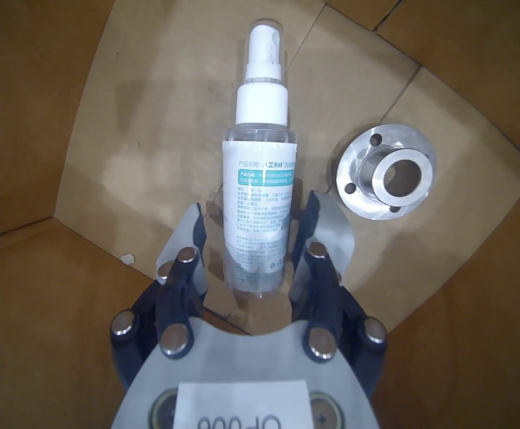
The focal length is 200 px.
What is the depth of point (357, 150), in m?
0.108
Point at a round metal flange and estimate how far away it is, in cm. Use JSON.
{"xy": [382, 155], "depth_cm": 9.7}
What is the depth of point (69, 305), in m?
0.113
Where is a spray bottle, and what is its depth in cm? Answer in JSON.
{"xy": [258, 149], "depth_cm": 8.8}
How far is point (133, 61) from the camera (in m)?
0.116
